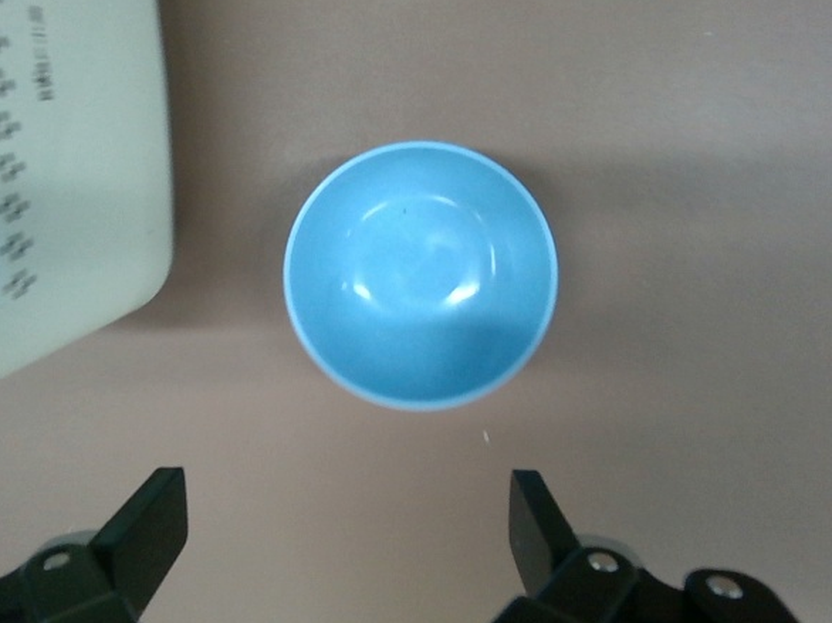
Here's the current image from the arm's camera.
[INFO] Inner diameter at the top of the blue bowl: 12cm
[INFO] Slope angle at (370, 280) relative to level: 11 degrees
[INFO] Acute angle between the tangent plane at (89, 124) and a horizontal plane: 89 degrees
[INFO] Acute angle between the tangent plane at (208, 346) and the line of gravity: 90 degrees
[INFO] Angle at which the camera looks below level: 75 degrees
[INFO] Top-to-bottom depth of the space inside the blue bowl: 5cm
